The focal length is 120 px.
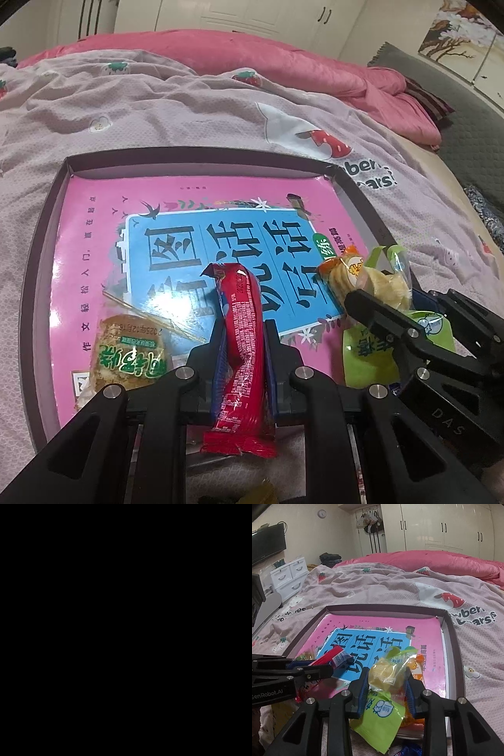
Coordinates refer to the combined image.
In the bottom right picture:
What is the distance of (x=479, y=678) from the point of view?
4.49 inches

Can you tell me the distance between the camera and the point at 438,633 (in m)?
0.199

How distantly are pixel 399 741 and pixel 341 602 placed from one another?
37.8cm

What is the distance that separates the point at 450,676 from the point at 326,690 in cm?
18.0

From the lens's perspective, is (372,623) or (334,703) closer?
(334,703)

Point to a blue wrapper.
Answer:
(409,749)

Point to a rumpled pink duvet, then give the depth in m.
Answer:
[436,560], 0.500 m

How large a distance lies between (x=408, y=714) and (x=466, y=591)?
0.397 m

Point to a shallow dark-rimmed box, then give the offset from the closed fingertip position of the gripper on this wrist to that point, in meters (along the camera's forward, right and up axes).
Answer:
(453,640), offset (0.035, 0.110, 0.033)

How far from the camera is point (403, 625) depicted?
23.6cm

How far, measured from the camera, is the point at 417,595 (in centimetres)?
31.6

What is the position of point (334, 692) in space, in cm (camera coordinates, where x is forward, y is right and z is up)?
(14.5, -6.3, -8.7)

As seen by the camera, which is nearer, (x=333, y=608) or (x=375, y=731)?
(x=375, y=731)

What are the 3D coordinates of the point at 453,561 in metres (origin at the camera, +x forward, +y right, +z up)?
(0.478, 0.404, 0.391)

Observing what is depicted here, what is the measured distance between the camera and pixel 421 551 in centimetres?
92.7

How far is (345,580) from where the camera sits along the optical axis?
0.490m

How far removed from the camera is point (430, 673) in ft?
0.479

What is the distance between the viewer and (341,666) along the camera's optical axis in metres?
0.179

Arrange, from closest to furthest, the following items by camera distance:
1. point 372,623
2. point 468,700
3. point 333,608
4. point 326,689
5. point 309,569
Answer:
point 468,700 → point 326,689 → point 372,623 → point 333,608 → point 309,569

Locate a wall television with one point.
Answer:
[262,550]

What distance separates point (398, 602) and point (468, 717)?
0.307 m
